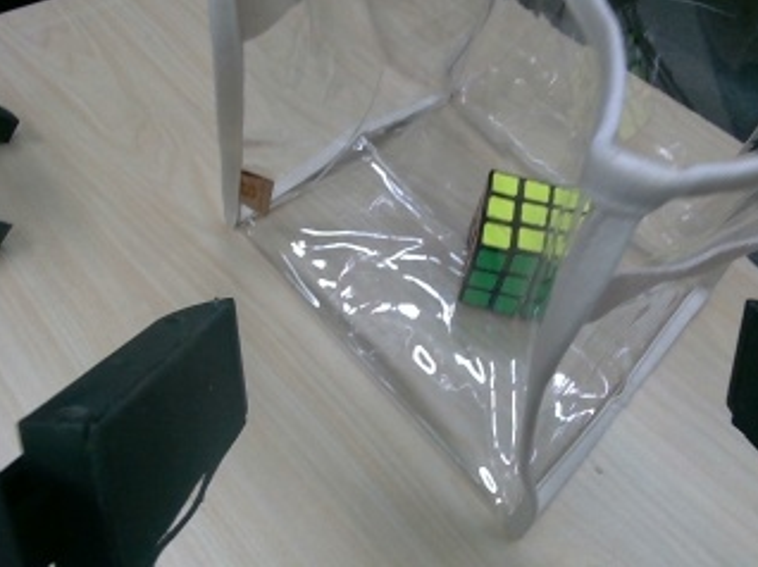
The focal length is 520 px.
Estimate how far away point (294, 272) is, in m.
0.314
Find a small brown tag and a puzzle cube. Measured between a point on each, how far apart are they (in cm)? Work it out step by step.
Small brown tag: pixel (256, 187), depth ≈ 29.1 cm
Puzzle cube: pixel (530, 213), depth ≈ 27.9 cm
Offset across the image ≈ 15.3 cm
Depth offset = 29.1 − 27.9 = 1.2 cm
Total distance = √(offset across the image² + depth offset²) = √(15.3² + 1.2²) = 15.3 cm
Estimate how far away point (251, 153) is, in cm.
36.2
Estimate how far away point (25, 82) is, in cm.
37.9
